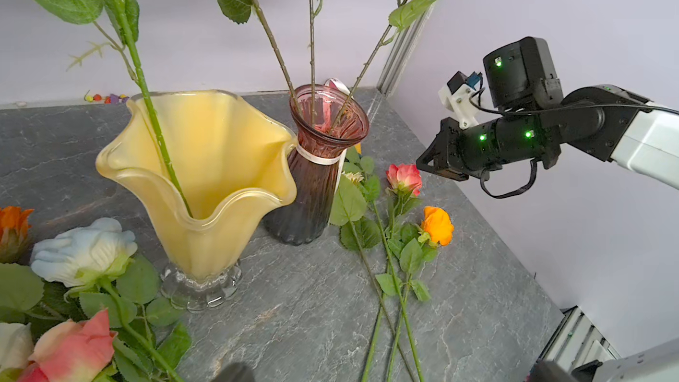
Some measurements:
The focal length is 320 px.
Which side of the yellow vase is the midpoint between the pink rose at (73, 350) and the yellow vase, right or left?
A. right
B. left
=> B.
In the camera image, which way does the gripper travel when it goes straight from the pink rose at (73, 350) over to the yellow vase: left or right?
A. right
B. left
=> A.
